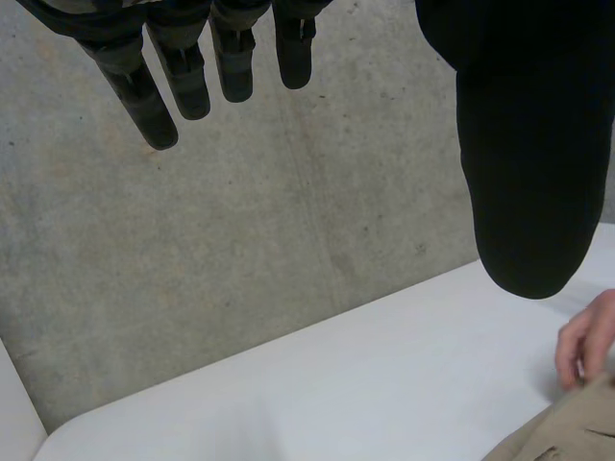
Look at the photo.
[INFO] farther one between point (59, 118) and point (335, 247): point (335, 247)
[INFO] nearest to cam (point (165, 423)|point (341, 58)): point (165, 423)
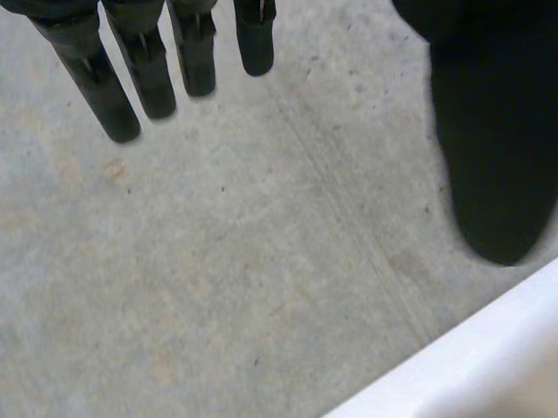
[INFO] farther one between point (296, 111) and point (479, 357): point (296, 111)
